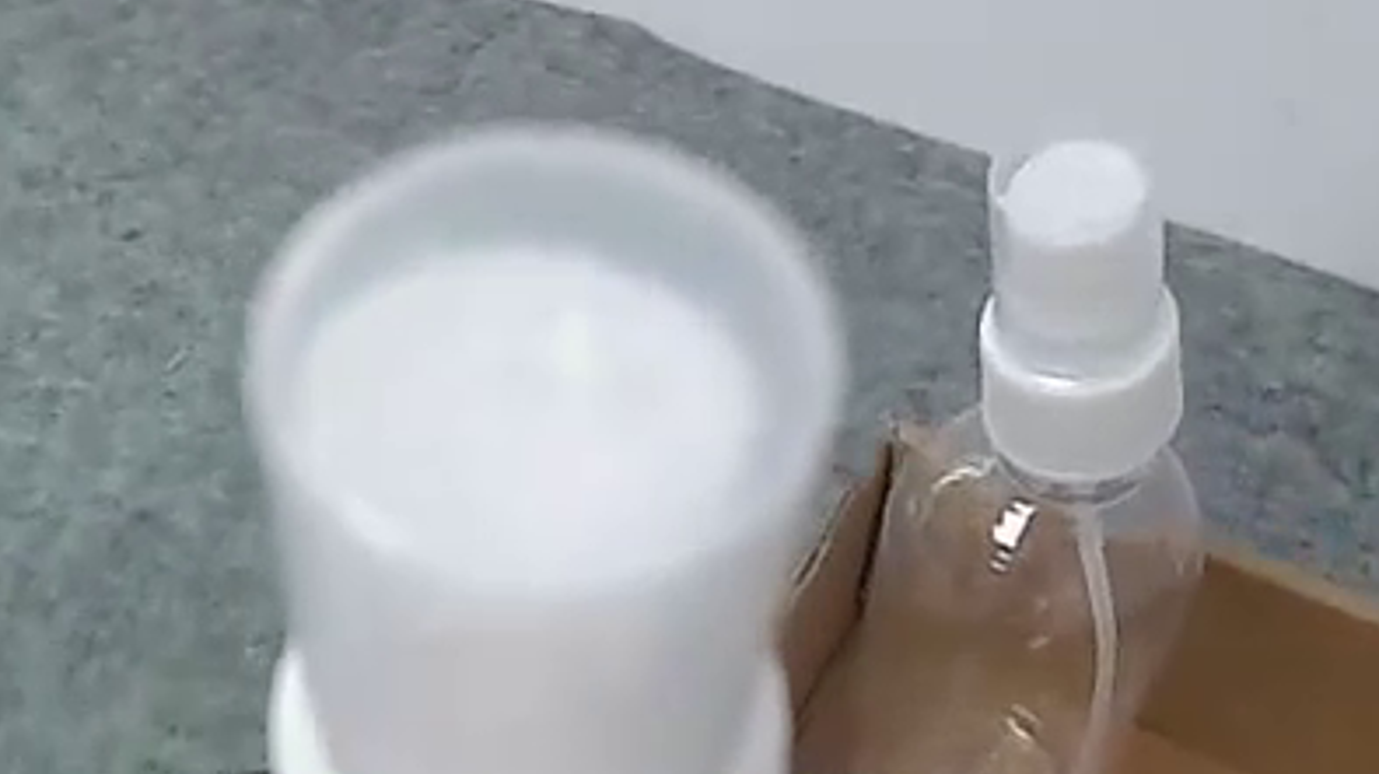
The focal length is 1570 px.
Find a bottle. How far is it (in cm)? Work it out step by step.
Position in the image: (995, 709)
Opposite edges: (900, 455), (1202, 556)
Apparent span = sqrt((1202 - 900)^2 + (556 - 455)^2) = 318 px
Actual span ≈ 5.1 cm
Depth = focal length * actual span / apparent span = 1570 * 5.1 / 318 = 25.2 cm
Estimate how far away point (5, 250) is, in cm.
38.5
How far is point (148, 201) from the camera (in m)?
0.394
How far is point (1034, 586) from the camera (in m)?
0.242
